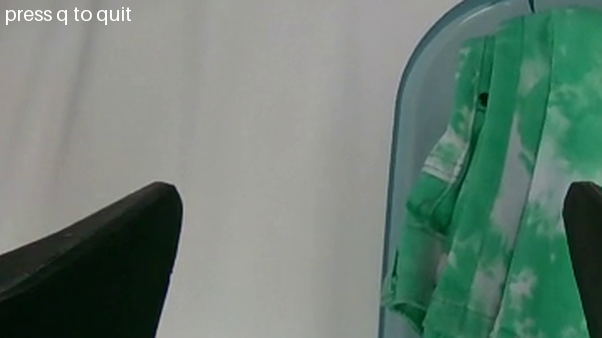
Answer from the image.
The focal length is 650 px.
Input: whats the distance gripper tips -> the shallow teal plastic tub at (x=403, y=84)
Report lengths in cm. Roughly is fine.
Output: 23
